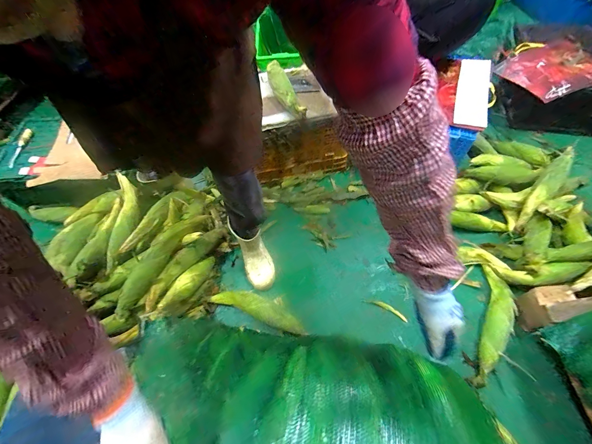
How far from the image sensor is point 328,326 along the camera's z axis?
110.4 centimetres

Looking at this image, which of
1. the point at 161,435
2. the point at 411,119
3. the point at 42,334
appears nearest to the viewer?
the point at 411,119

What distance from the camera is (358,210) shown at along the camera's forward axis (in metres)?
1.21

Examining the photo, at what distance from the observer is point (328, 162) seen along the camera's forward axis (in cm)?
126.0

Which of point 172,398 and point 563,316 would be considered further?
point 563,316

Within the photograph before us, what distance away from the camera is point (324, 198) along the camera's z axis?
4.135 feet

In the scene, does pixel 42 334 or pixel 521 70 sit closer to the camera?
pixel 42 334

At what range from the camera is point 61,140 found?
43.09 inches

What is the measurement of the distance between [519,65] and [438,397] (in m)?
1.58

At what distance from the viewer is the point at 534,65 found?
50.59 inches

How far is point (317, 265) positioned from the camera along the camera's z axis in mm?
1204

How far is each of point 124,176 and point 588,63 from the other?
2.10 metres

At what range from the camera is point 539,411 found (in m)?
0.80

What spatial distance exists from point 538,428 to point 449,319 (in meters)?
0.74

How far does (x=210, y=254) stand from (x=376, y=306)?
2.210ft

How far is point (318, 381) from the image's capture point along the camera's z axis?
1.812 feet

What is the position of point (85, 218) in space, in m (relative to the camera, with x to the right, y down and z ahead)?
(-0.843, -0.013, 1.085)

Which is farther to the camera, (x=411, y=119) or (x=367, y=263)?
(x=367, y=263)

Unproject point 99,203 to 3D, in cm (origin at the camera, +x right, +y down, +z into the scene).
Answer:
(-81.2, -7.5, 111.9)

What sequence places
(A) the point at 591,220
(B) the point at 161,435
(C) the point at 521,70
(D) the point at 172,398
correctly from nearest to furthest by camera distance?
(B) the point at 161,435 < (D) the point at 172,398 < (A) the point at 591,220 < (C) the point at 521,70

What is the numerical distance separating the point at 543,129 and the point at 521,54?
0.39 m

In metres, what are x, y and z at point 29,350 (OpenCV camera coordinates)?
(-0.284, 0.136, 0.288)

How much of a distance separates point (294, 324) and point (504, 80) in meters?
1.57
